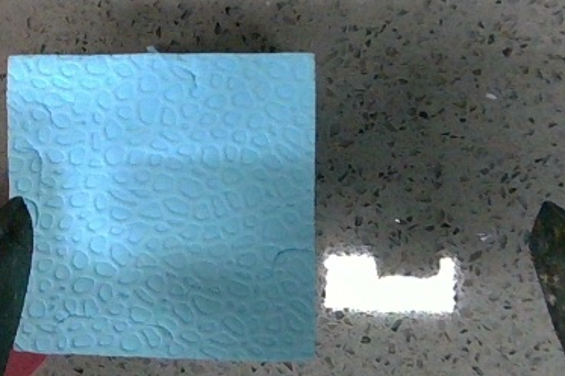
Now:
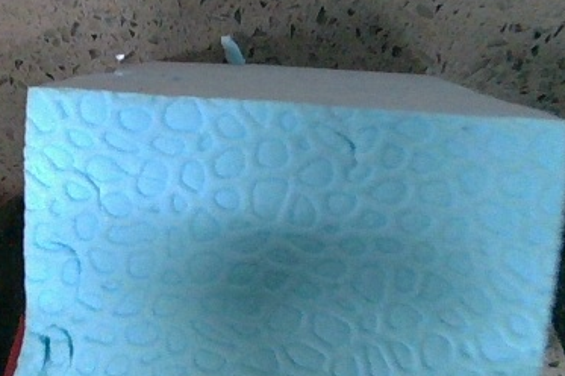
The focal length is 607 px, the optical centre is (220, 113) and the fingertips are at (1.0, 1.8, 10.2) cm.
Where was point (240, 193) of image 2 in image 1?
[132, 108]
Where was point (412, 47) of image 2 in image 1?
[283, 46]
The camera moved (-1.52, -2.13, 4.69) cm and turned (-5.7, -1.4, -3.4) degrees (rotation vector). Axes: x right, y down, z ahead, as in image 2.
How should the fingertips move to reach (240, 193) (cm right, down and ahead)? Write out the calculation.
In image 1: (132, 108)
Lens distortion: small
Corrected for the turn = (132, 108) rotated by (5.7, 1.4, 3.4) degrees = (149, 43)
Parallax in y = 43 - 193 = -150 px
Pixels from centre = 43 - 113 = -70 px
Depth = (focal length * move down - pixels from centre * move ahead) / parallax = (607 * (-2.13) - (-70) * 4.69) / (-150) = (-1292.91 - (-328.3)) / (-150) = -964.61 / (-150) = 6.4 cm
Right of the camera = (x - centre x) * depth / focal length = (240 - 220) * 6.4 / 607 = 0.2 cm
Down from the camera = (y - centre y) * depth / focal length = (193 - 113) * 6.4 / 607 = 0.8 cm
Offset = (right, down, depth) - fingertips = (0.2, 0.8, 6.4) - (1.0, 1.8, 10.2) = (-0.8, -1.0, -3.8) cm
Between the fingers? no
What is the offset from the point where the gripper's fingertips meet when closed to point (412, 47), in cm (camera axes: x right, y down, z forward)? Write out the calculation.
In image 1: (283, 46)
Lens distortion: small
Corrected for the turn = (283, 46) rotated by (5.7, 1.4, 3.4) degrees = (305, -12)
Parallax in x = 305 - 412 = -107 px
Pixels from centre = 305 - 220 = 85 px
Depth = (focal length * move right - pixels from centre * move ahead) / parallax = (607 * (-1.52) - 85 * 4.69) / (-107) = (-922.64 - 398.65) / (-107) = -1321.29 / (-107) = 12.3 cm
Right of the camera = (x - centre x) * depth / focal length = (412 - 220) * 12.3 / 607 = 3.9 cm
Down from the camera = (y - centre y) * depth / focal length = (47 - 113) * 12.3 / 607 = -1.3 cm
Offset = (right, down, depth) - fingertips = (3.9, -1.3, 12.3) - (1.0, 1.8, 10.2) = (2.9, -3.1, 2.1) cm
Between the fingers? no
